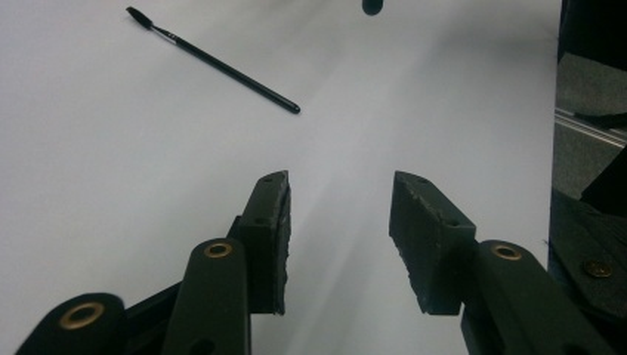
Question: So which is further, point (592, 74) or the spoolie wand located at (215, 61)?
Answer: Point (592, 74).

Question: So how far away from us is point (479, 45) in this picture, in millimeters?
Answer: 292 mm.

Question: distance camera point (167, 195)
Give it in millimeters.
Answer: 179 mm.

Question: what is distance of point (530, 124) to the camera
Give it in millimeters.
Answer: 242 mm.

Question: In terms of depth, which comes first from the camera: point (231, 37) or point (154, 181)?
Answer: Point (154, 181).

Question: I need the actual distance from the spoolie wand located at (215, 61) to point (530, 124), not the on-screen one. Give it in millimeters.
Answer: 242 mm.

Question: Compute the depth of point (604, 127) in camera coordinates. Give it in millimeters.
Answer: 1288 mm.

